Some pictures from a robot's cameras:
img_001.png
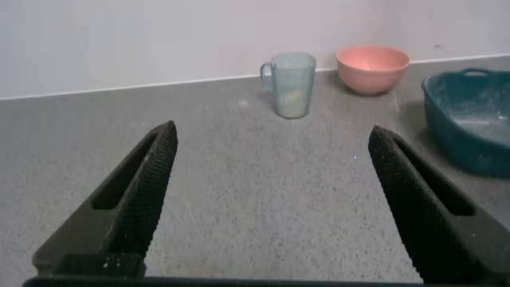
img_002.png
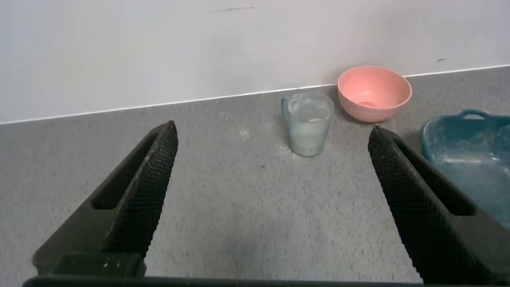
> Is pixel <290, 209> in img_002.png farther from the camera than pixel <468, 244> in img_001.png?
yes
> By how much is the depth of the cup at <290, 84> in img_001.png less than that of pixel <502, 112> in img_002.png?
0.083 meters
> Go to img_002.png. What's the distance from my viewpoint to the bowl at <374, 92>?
0.586 meters
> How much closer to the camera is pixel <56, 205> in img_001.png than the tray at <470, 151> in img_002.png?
0.086 meters
